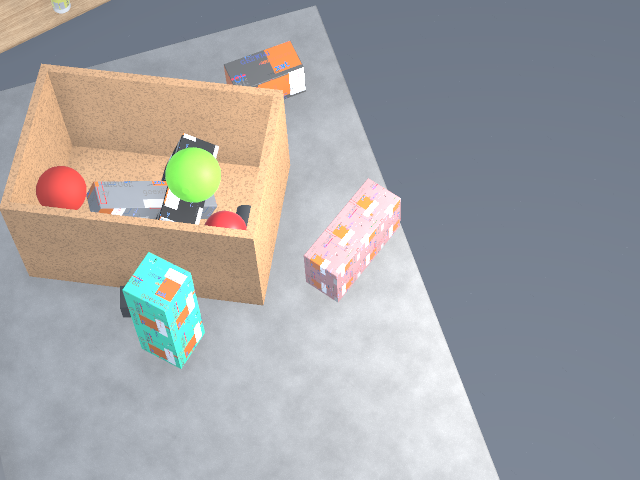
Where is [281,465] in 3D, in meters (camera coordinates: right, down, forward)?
(-0.057, 0.336, 2.252)

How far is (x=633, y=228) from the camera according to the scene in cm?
340.5

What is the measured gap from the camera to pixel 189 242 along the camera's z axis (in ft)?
7.303

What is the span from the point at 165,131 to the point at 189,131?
4.1cm

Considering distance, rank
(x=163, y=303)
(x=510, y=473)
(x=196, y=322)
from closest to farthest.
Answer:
(x=163, y=303), (x=196, y=322), (x=510, y=473)

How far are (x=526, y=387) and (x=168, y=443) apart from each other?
3.830 ft

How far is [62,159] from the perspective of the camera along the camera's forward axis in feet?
8.136

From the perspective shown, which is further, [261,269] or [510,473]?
[510,473]

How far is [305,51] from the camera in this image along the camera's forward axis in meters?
2.607

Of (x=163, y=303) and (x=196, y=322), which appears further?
(x=196, y=322)

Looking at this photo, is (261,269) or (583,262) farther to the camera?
(583,262)

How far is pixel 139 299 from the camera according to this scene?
216.4cm

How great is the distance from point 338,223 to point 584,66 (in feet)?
4.808

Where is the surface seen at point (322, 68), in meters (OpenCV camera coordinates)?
(0.004, -0.293, 2.589)

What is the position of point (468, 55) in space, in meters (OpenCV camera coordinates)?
(0.358, -0.444, 3.644)

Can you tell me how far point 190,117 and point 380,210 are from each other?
13.23 inches

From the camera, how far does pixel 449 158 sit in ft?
11.511

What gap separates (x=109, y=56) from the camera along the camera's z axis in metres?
3.678

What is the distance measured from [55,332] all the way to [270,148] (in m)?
0.455

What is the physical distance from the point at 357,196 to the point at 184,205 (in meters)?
0.271

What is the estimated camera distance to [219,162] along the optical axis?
250.2 cm

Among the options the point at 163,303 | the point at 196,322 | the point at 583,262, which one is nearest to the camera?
the point at 163,303

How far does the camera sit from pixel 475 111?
3567mm
